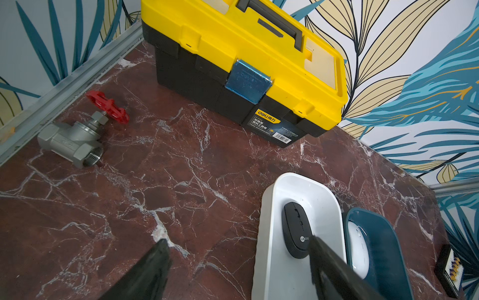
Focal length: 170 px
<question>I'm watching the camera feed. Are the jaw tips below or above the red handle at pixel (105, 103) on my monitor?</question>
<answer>Below.</answer>
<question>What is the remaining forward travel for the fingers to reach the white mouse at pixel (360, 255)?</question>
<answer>Approx. 16.7 cm.</answer>
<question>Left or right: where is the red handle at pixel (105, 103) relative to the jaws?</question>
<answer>Left.</answer>
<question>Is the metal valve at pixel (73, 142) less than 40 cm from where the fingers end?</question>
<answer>Yep.</answer>
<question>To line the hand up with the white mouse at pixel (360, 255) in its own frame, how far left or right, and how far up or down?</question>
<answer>Right: 26.6 cm, then down: 27.2 cm.</answer>
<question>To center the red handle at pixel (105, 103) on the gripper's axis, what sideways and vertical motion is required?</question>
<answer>Left: 19.6 cm, then up: 3.3 cm.</answer>
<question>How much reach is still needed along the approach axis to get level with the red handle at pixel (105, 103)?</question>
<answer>Approx. 18.6 cm.</answer>
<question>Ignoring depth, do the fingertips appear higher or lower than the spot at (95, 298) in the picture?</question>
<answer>Higher.</answer>
